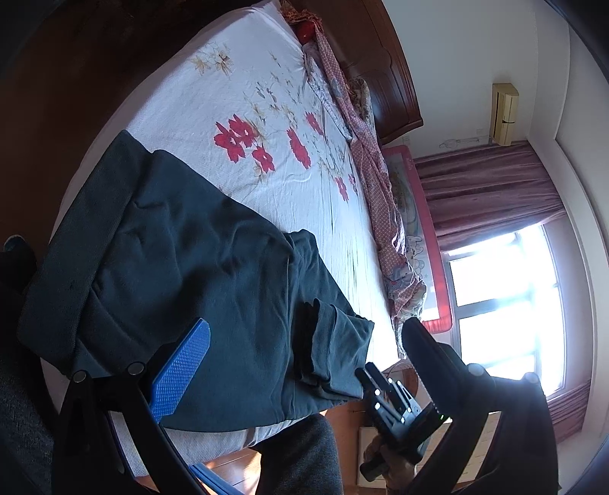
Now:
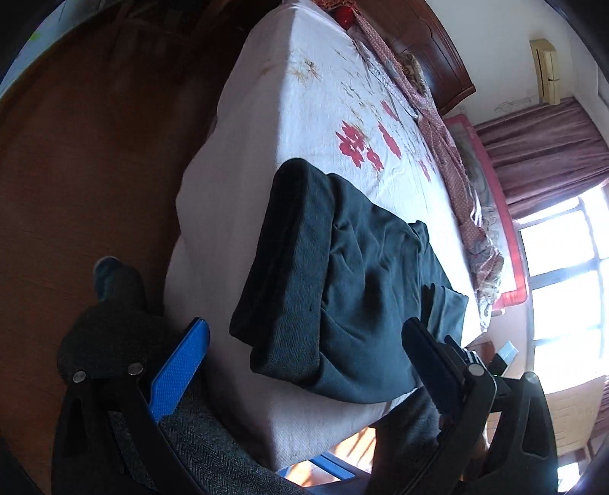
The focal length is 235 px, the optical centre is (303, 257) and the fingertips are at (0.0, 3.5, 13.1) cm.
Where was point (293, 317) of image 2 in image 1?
[47, 288]
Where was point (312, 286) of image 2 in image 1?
[82, 261]
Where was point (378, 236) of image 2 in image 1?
[222, 232]
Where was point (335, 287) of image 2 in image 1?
[113, 272]
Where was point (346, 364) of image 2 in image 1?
[111, 362]
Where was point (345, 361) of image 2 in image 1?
[109, 358]
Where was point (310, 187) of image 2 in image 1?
[108, 154]
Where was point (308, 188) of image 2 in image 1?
[105, 155]
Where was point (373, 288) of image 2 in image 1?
[192, 289]
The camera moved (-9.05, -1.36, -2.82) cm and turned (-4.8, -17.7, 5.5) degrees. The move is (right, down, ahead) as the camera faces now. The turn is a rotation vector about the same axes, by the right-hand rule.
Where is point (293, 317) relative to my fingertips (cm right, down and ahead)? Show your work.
Same point in image 1: (47, 288)
Lens distortion: too large to triangulate
Depth ≈ 12.1 cm
Right of the camera = (x - centre x) × depth / focal length = (293 - 303) × 12.1 / 235 = -0.5 cm
Down from the camera = (y - centre y) × depth / focal length = (317 - 257) × 12.1 / 235 = 3.1 cm
From the fingertips = (right, down, depth) - fingertips = (-0.5, 3.1, 12.1) - (0.0, 3.5, 13.1) = (-0.5, -0.4, -1.0) cm
Between the fingers? yes
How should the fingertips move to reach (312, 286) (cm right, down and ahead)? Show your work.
Same point in image 1: (82, 261)
Lens distortion: too large to triangulate
Depth ≈ 13.5 cm
Right of the camera = (x - centre x) × depth / focal length = (312 - 303) × 13.5 / 235 = 0.5 cm
Down from the camera = (y - centre y) × depth / focal length = (286 - 257) × 13.5 / 235 = 1.7 cm
From the fingertips = (right, down, depth) - fingertips = (0.5, 1.7, 13.5) - (0.0, 3.5, 13.1) = (0.5, -1.8, 0.4) cm
Between the fingers? maybe
